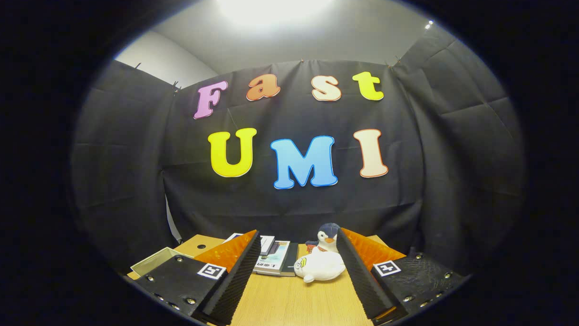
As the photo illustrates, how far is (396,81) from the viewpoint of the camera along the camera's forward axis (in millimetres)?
809

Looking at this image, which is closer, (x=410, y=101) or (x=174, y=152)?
(x=410, y=101)

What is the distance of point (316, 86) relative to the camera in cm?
88.9

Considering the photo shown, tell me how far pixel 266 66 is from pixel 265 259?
1341 millimetres

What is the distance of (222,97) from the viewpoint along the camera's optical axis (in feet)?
3.121

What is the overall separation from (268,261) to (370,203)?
2.067ft

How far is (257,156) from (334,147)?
441 millimetres

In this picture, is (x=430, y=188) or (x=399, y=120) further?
(x=399, y=120)

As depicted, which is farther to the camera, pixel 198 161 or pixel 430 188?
pixel 198 161

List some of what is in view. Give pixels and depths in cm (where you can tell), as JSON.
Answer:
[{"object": "wooden table", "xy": [284, 303]}, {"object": "white plush penguin", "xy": [321, 260], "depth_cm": 43.9}]

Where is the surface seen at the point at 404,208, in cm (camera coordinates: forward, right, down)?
(68.4, 66.3, 29.1)

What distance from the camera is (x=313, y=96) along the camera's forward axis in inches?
34.72

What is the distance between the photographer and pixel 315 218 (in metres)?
0.822

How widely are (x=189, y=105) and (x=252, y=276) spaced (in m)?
1.322

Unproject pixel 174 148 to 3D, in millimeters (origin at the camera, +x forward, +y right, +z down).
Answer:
(940, -873, -137)

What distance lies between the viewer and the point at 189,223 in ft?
2.976

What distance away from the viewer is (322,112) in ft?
2.840

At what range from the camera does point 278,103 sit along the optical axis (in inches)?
35.54
